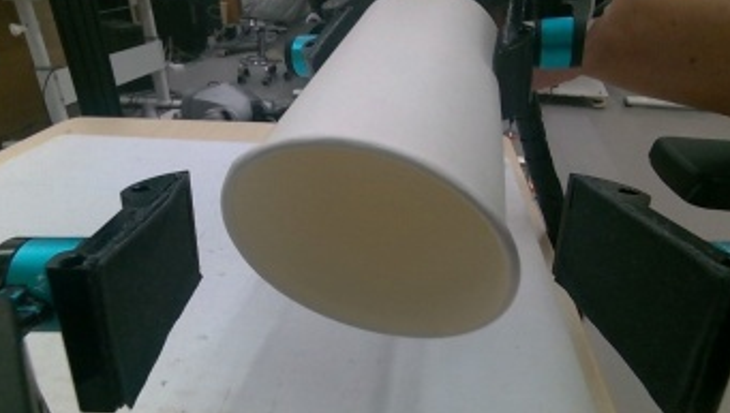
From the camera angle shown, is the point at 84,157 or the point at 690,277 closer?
the point at 690,277

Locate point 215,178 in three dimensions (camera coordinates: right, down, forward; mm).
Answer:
(-137, -25, 415)

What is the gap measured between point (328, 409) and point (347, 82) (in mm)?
160

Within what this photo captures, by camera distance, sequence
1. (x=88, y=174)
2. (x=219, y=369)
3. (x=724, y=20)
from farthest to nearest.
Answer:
1. (x=88, y=174)
2. (x=724, y=20)
3. (x=219, y=369)

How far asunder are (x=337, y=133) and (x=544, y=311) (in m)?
0.225

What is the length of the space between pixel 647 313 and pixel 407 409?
154 mm

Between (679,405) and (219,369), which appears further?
(219,369)

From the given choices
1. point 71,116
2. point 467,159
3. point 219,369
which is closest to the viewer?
point 467,159

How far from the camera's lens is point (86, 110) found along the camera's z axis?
4.086 ft

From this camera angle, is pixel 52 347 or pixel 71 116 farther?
pixel 71 116

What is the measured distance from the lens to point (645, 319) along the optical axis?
8.2cm

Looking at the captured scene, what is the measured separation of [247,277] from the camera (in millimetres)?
293

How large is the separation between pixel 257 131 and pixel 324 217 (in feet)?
1.453

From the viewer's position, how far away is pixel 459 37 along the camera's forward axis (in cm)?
13.4

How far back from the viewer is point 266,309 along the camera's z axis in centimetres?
26.8

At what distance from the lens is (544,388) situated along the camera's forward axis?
0.227 m

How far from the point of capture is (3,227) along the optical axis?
34.0 centimetres

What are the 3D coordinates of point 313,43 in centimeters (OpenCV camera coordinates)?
(-2.0, -6.4, 18.0)

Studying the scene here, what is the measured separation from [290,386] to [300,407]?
0.54 inches

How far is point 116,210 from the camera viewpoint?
36.5 cm

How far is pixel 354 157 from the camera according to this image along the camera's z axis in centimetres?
9.1

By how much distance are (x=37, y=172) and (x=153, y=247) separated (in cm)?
44.4

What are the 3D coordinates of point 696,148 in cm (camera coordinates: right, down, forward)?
(22.0, -3.9, 32.1)
